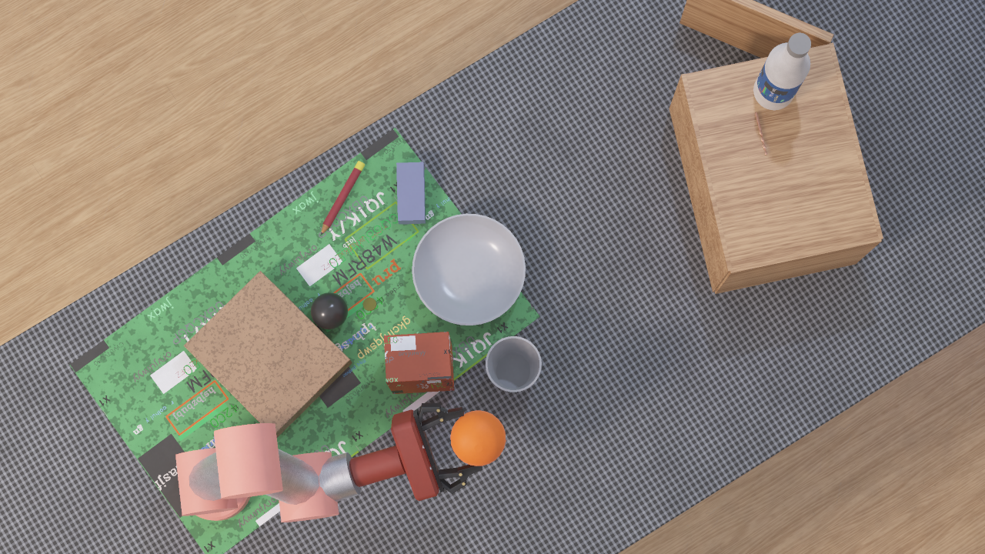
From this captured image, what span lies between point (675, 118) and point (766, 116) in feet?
0.65

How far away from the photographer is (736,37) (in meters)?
2.75

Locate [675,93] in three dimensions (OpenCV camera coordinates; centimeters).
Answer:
(27.8, -27.9, 269.0)

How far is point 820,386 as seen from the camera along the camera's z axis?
8.891 ft

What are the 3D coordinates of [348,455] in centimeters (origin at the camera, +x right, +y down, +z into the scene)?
(-20.3, 25.3, 250.6)

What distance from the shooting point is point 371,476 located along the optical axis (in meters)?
2.48

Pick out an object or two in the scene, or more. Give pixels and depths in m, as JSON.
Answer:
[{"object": "coin", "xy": [369, 304], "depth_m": 2.732}]

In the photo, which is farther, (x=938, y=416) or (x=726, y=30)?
(x=938, y=416)

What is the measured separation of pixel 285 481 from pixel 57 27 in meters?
1.69

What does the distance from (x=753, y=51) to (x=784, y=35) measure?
129mm

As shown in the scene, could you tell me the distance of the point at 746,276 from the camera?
261.5cm

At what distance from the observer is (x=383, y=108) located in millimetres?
3688

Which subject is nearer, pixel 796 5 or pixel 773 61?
pixel 773 61

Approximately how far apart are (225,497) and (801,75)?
0.97m

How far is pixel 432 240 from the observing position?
2726 millimetres

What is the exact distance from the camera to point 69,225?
11.979ft

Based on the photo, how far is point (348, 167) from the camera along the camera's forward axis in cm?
277.0

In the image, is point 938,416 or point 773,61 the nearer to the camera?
point 773,61
